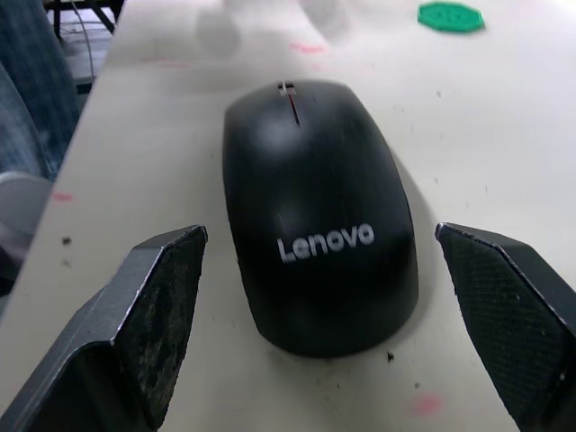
Is the mouse cover small enough across to fit a 0.04 m opening? (Y/N)
N

what depth is the mouse cover at
Roughly is fine. Tell me briefly.
The camera is separated from the mouse cover by 0.10 m.

